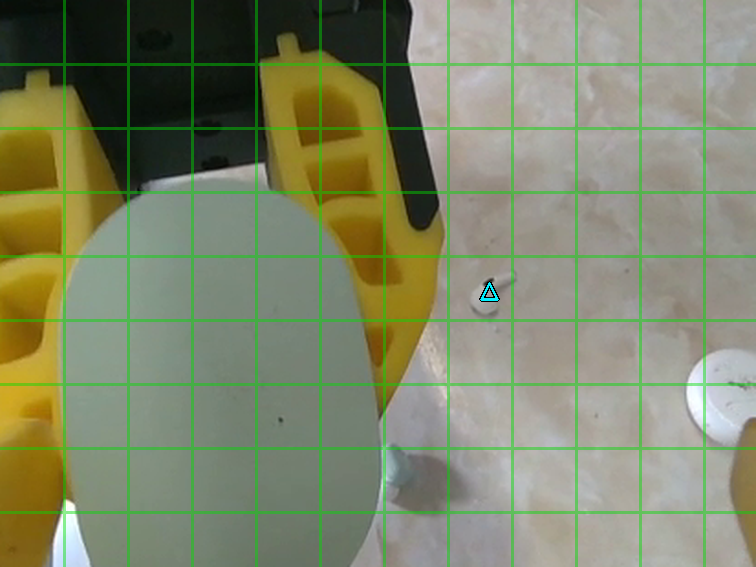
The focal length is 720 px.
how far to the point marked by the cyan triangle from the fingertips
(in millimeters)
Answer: The distance from the fingertips to the point marked by the cyan triangle is 324 mm.
